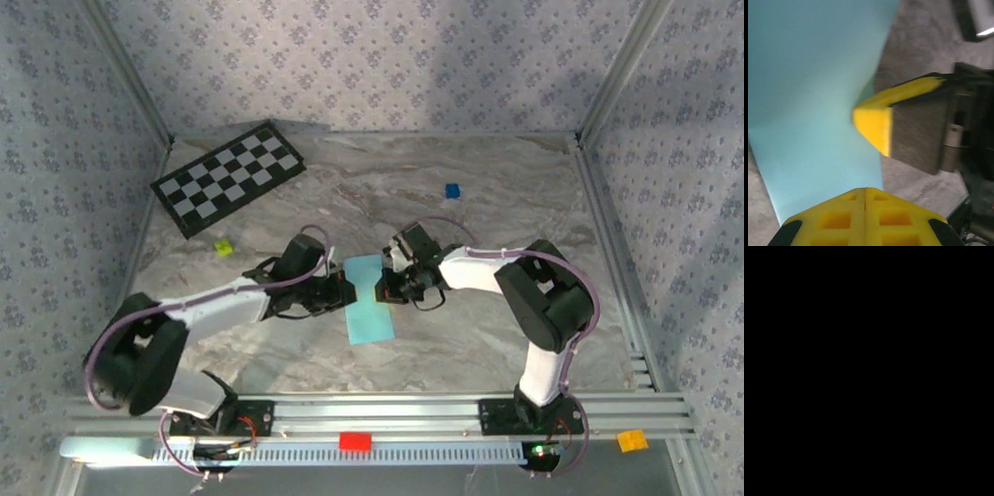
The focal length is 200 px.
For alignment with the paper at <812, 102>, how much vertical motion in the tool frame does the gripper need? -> 2.8 centimetres up
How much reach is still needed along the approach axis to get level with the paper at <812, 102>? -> roughly 5.3 centimetres
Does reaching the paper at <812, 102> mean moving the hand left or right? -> left
